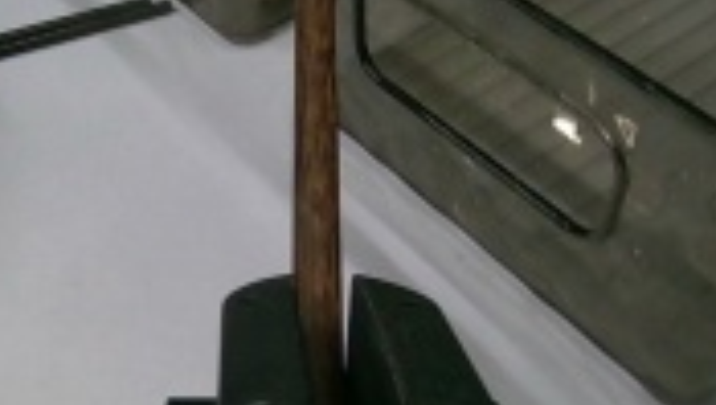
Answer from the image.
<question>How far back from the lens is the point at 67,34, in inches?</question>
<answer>12.3 inches</answer>
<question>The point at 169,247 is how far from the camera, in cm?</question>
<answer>24.4 centimeters</answer>
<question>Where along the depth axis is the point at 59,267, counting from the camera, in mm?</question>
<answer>241 millimeters</answer>
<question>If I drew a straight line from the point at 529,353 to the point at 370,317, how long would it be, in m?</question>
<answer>0.133 meters</answer>
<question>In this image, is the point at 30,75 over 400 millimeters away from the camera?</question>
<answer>no</answer>
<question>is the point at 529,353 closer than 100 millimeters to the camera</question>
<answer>no</answer>
